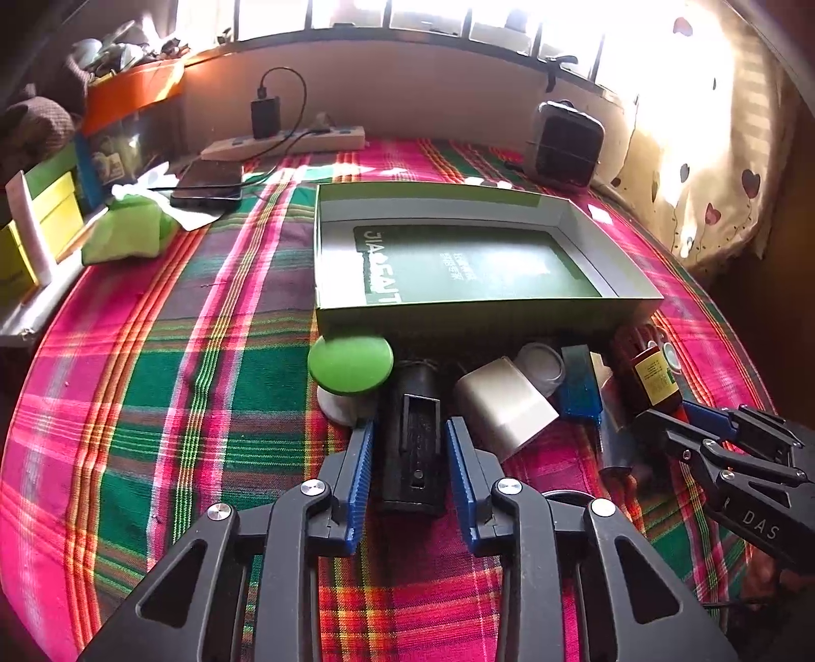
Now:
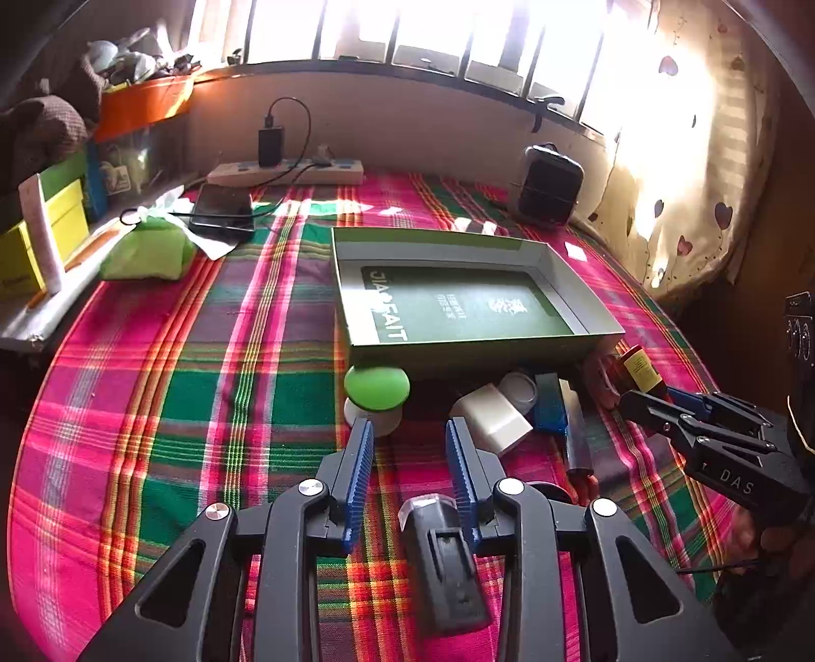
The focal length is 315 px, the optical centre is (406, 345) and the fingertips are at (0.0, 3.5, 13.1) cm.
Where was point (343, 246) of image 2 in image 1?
[329, 204]
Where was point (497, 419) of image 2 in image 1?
[513, 404]
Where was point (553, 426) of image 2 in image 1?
[585, 412]
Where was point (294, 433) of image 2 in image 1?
[256, 420]
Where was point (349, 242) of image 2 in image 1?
[337, 200]
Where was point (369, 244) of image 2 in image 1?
[360, 200]
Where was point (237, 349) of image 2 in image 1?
[206, 324]
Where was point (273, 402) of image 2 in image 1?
[237, 383]
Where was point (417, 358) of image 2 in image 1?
[410, 323]
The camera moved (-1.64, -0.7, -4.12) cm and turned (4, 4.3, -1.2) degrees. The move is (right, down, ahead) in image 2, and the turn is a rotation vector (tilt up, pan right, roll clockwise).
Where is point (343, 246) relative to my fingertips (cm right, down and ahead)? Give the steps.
Match in image 1: (329, 204)
Lens distortion: small
Without the rotation = (329, 204) rotated by (-4, -4.3, 1.2) degrees = (309, 225)
Shift in x = 309 − 343 = -34 px
Pixels from centre = 309 − 406 = -97 px
Depth = (focal length × move right − pixels from centre × move ahead) ÷ shift = (315 × (-1.64) − (-97) × (-4.12)) ÷ (-34) = (-516.6 − 399.64) ÷ (-34) = -916.24 ÷ (-34) = 26.9 cm
Right of the camera ≈ -5.7 cm
Down from the camera ≈ -9.0 cm
Offset = (right, down, depth) − fingertips = (-5.7, -9.0, 26.9) − (0.0, 3.5, 13.1) = (-5.7, -12.5, 13.8) cm
Would the fingertips close on that exact spot? no
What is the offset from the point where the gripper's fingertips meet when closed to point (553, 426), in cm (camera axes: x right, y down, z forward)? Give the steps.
Match in image 1: (585, 412)
Lens distortion: too large to triangulate
Estimated depth ≈ 18.3 cm
Right of the camera ≈ 9.5 cm
Down from the camera ≈ 5.2 cm
Offset = (right, down, depth) − fingertips = (9.5, 5.2, 18.3) − (0.0, 3.5, 13.1) = (9.5, 1.7, 5.2) cm
Would the fingertips close on that exact spot? no
